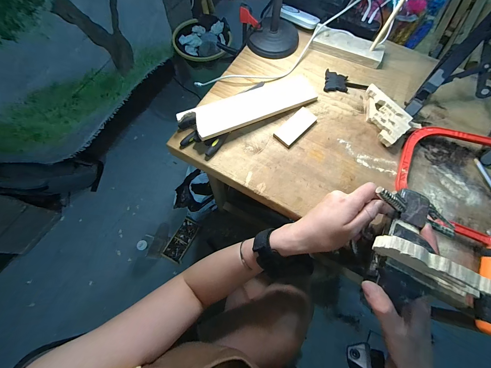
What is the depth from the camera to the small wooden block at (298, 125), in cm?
38.5
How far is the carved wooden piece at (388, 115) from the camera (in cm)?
39.1
